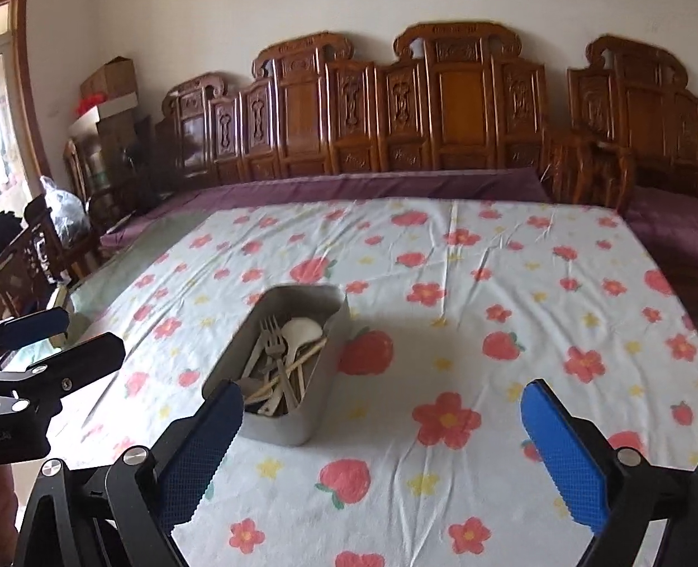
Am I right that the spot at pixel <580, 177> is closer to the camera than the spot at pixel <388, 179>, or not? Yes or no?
Yes.
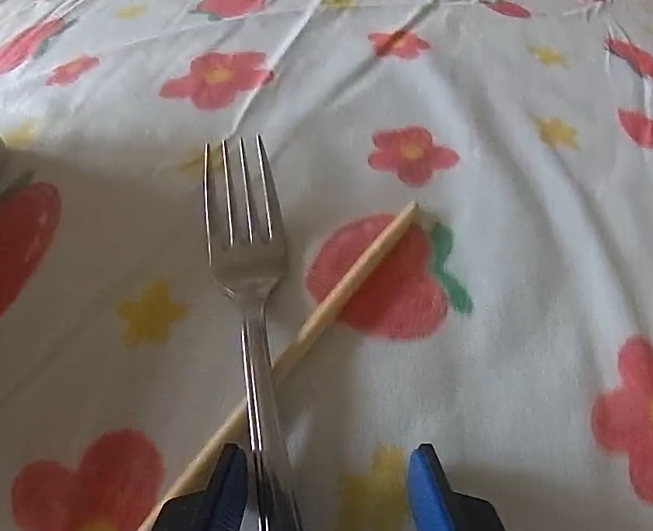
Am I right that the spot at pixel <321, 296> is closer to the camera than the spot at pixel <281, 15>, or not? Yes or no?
Yes.
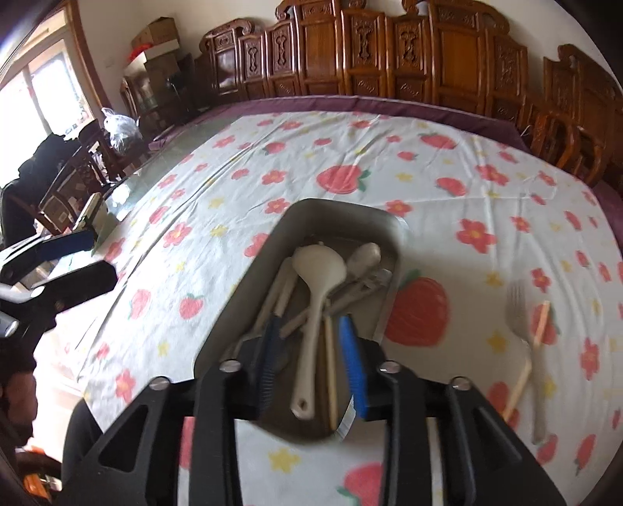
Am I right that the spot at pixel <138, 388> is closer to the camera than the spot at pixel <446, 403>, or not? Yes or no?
No.
